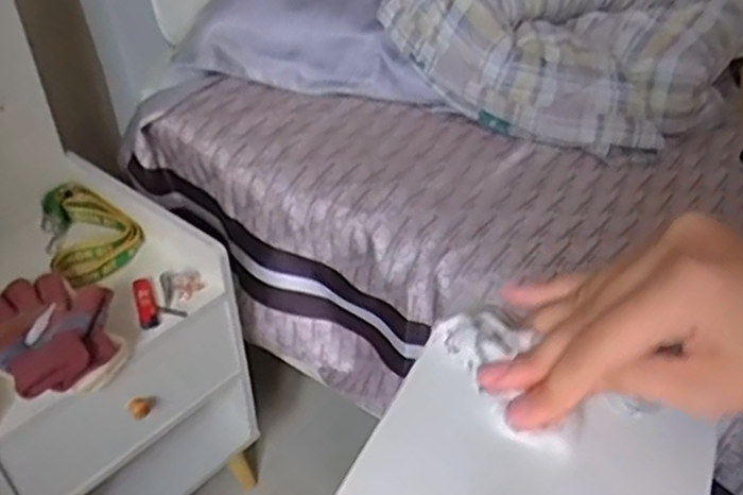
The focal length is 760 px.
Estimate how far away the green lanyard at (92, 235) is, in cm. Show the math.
Edge pixels: (76, 183), (76, 288)
Real size ≈ 13.0 cm
Size in the image = 288 − 183 = 105 px
Depth = focal length × real size ÷ size in the image = 760 × 13.0 ÷ 105 = 94.1 cm
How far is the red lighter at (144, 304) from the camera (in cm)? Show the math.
Edge pixels: (140, 278), (152, 329)
Real size ≈ 6.0 cm
Size in the image = √((152 − 140)² + (329 − 278)²) = 52 px
Depth = focal length × real size ÷ size in the image = 760 × 6.0 ÷ 52 = 87.7 cm
